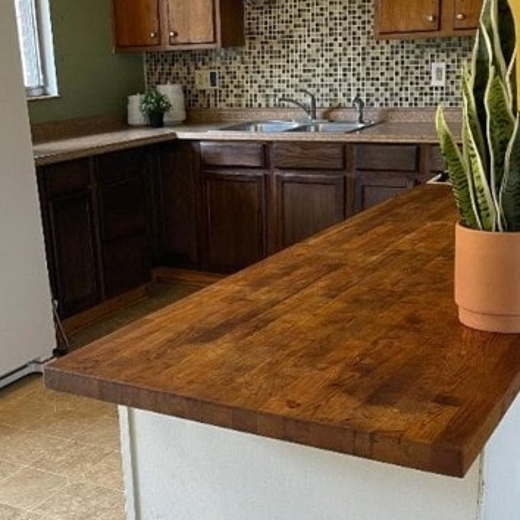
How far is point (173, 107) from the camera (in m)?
5.137
